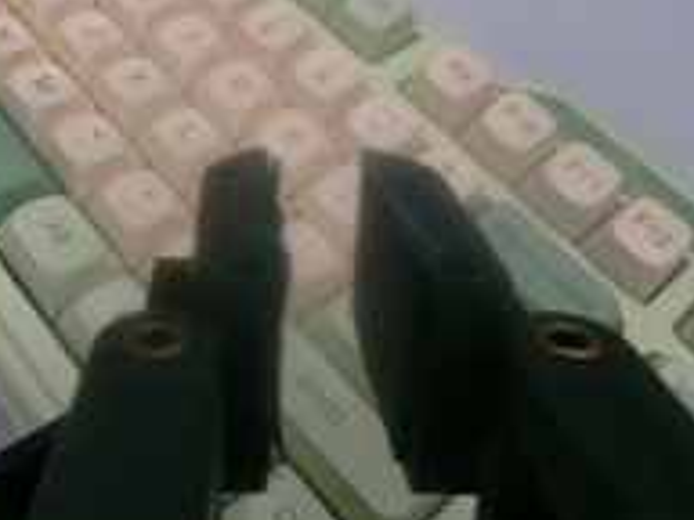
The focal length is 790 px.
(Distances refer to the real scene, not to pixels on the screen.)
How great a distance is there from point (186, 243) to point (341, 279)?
3.2cm

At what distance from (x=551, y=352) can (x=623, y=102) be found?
216mm

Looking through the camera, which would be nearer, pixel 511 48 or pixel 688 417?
pixel 688 417

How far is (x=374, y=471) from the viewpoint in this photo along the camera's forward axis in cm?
13.9

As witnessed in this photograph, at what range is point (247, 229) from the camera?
87mm

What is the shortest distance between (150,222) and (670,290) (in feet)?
0.375

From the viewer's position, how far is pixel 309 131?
0.177 m

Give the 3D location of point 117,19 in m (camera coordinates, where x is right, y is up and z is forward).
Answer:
(-0.058, 0.061, 0.189)

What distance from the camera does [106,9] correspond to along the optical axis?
0.622 ft

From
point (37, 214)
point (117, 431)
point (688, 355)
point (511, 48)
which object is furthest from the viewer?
point (511, 48)

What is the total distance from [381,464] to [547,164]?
0.082 meters

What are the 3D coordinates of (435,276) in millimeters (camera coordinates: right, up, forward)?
(8, -1, 79)

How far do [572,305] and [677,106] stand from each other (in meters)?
0.141

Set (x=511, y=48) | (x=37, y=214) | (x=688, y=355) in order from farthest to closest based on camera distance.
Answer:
(x=511, y=48) > (x=688, y=355) > (x=37, y=214)

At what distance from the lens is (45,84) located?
16.7 centimetres

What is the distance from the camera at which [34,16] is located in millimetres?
180

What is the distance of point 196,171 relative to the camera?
16.6 centimetres

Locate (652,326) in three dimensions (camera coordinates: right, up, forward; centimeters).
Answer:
(6.4, -1.4, 17.7)

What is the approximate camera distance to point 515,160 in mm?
186

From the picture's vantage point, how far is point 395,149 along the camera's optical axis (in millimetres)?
178

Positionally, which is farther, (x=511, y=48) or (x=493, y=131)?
(x=511, y=48)

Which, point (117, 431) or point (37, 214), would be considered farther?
point (37, 214)

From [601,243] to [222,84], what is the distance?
0.092 metres
